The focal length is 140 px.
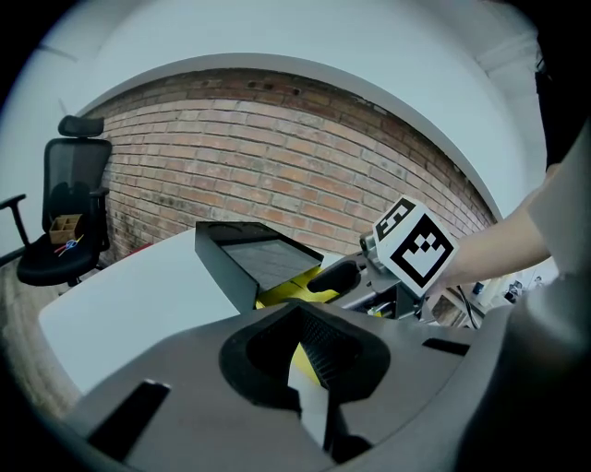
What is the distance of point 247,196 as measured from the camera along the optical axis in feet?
1.751

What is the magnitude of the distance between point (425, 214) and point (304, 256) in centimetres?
26.4

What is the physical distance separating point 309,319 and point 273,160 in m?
0.549

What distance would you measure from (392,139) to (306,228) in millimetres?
568

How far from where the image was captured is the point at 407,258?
0.345 ft

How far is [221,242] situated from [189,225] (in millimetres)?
458

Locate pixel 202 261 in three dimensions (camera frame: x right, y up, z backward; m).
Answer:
(-0.213, -0.059, -0.280)

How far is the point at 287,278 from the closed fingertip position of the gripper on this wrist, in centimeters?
12.2

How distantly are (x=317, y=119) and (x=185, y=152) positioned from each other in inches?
22.89

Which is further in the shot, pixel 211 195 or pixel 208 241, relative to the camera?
pixel 211 195

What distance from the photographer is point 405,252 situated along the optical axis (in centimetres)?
10.6

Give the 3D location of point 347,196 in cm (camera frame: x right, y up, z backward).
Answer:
(21.1, 16.1, -54.8)

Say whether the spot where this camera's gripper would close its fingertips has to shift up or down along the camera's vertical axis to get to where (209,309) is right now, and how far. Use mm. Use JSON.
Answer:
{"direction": "down", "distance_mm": 65}

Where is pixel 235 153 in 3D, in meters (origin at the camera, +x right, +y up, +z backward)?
(-0.246, 0.329, -0.484)

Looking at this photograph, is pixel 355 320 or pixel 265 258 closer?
pixel 355 320

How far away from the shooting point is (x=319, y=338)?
0.075 meters

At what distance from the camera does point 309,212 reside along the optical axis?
1.837ft

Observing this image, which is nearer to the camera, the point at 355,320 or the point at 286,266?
the point at 355,320

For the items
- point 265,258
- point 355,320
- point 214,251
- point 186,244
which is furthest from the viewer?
point 186,244

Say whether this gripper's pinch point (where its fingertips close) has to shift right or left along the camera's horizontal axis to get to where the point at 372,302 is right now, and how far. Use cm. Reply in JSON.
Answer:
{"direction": "right", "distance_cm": 7.6}

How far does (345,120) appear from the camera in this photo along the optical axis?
459 mm

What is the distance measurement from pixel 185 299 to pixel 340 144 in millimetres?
667

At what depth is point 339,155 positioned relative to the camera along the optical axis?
1.644 ft

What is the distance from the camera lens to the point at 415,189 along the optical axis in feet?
1.779

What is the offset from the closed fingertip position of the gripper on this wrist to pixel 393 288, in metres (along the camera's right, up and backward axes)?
(0.087, 0.001, -0.007)

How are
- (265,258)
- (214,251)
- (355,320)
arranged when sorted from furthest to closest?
(265,258) > (214,251) > (355,320)

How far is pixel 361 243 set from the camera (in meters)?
0.173
